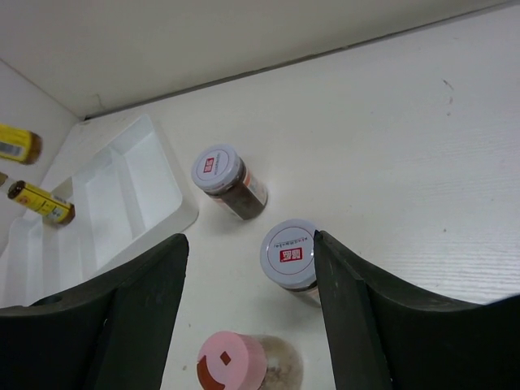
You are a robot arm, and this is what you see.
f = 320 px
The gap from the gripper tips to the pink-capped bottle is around 14 centimeters.
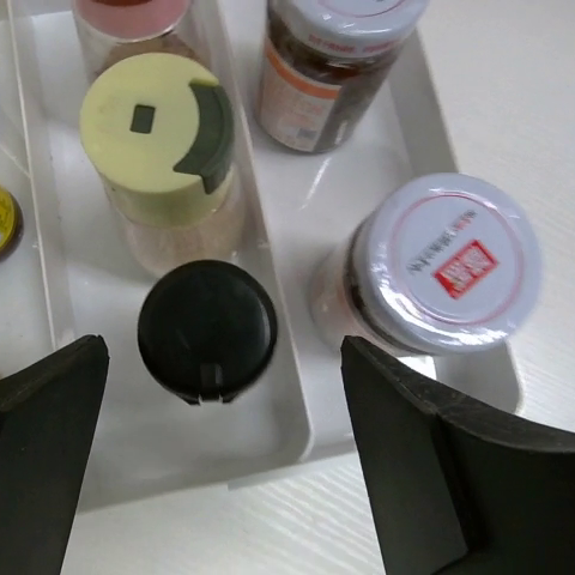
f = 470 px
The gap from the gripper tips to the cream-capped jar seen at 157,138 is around 7 centimeters.
